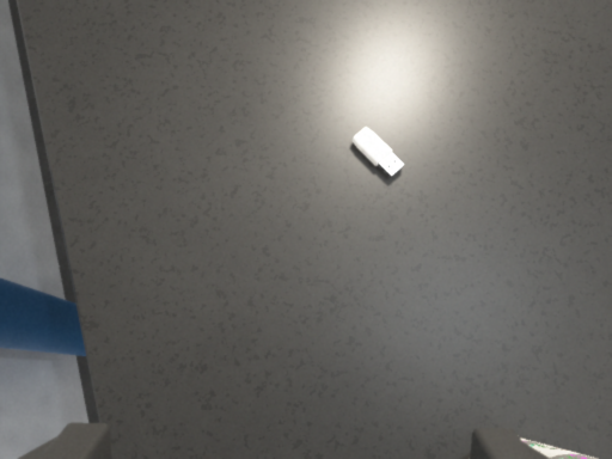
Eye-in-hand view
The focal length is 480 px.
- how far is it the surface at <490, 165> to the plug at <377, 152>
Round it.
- 3 inches
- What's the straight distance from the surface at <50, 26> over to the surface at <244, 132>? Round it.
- 6 inches
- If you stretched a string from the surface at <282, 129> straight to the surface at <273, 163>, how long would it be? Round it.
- 1 inch
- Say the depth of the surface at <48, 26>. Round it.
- 14 inches
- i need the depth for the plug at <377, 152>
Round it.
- 12 inches
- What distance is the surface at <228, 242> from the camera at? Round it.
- 12 inches
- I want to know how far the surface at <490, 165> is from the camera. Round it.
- 13 inches
